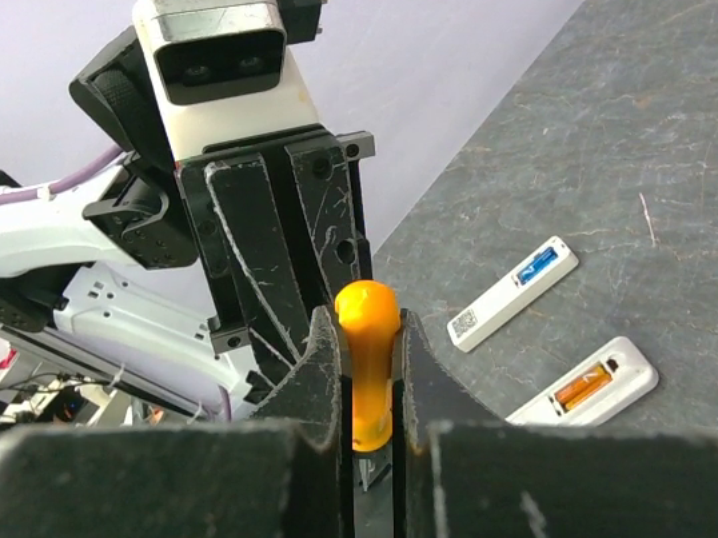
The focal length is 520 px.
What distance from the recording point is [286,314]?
195mm

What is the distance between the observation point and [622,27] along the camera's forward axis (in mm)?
650

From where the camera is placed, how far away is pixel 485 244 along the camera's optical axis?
0.619 m

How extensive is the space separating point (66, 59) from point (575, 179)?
0.627 meters

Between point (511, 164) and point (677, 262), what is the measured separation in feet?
0.954

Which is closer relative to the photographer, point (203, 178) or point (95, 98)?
point (203, 178)

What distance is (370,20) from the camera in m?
0.754

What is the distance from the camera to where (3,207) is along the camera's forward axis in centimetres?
40.0

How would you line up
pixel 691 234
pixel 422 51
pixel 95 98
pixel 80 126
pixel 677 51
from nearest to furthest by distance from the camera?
1. pixel 95 98
2. pixel 691 234
3. pixel 677 51
4. pixel 80 126
5. pixel 422 51

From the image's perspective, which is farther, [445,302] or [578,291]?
[445,302]

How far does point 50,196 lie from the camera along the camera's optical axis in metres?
0.376

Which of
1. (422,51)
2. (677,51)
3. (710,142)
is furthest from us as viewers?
(422,51)

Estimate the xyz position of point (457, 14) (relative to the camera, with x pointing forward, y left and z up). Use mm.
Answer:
(787, -152, 393)

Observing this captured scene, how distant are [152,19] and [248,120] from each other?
51 mm

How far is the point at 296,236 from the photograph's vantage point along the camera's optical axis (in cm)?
21.0

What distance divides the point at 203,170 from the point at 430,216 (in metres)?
0.581

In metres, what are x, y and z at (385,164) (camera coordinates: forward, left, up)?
(0.843, -0.043, 0.169)

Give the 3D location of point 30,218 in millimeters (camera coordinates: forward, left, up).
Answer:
(375, 232, 36)

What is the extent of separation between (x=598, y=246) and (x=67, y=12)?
2.173 ft

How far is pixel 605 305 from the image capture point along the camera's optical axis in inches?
17.62

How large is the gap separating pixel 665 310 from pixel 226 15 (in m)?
0.389

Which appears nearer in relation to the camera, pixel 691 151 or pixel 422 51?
pixel 691 151

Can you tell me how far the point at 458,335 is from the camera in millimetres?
537
